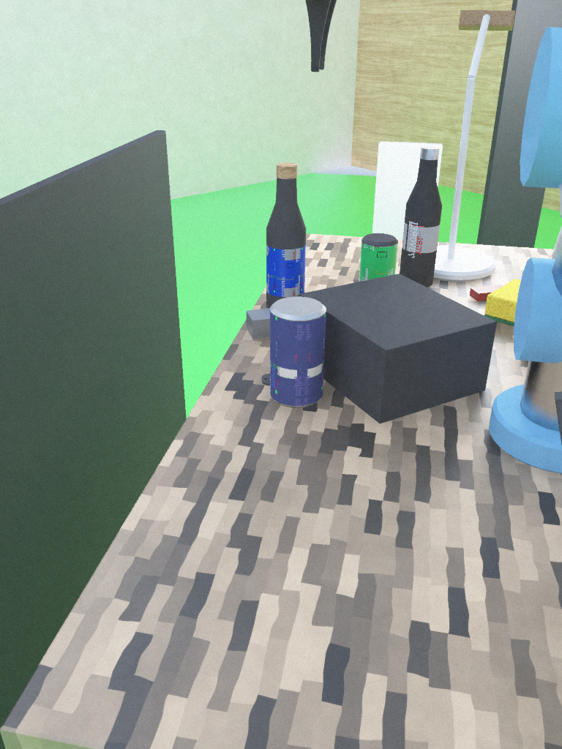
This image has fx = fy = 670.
Please give distance of the spot at pixel (x=542, y=355) from the box located at (x=402, y=346). Measure in mm. Number only. 149
Please give distance of the spot at pixel (x=438, y=213) from the bottle located at (x=422, y=221). Measure in mm. Number only. 31
Please give distance of the spot at pixel (x=8, y=178) from the can located at (x=297, y=351). Measure in mm. Number only. 3618
Please give distance of the spot at pixel (x=338, y=99) from the spot at pixel (x=318, y=366). Measure in mm. Number only. 4978
Please give distance of the spot at pixel (x=244, y=127) from the spot at pixel (x=491, y=481). Measure in mm. Number only. 4527
Give me the range from the camera to the box located at (x=402, y=346). Measure in mm. Number only. 754
What distance separates the bottle located at (x=422, y=221) from the camera, in mm? Number only. 1122
